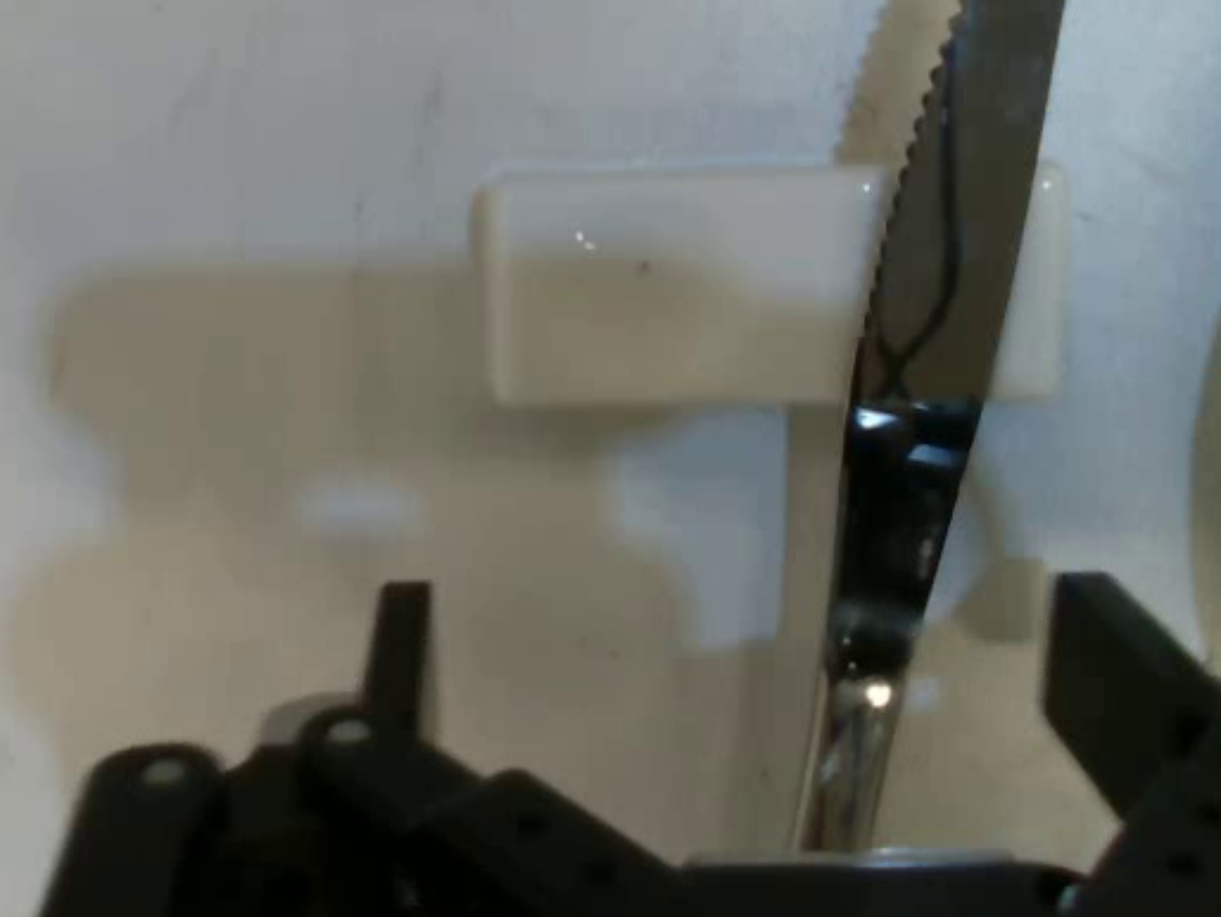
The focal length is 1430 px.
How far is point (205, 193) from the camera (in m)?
0.21
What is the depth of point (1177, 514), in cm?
20.5
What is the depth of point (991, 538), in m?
0.21
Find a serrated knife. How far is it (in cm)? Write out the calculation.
Location: (946, 276)
Edge pixels: (866, 304), (1000, 334)
Apparent size = √((1000 - 866)² + (334 - 304)²) = 137 px
Physical size ≈ 1.7 cm
Depth = focal length · physical size / apparent size = 1430 · 1.7 / 137 = 17.7 cm
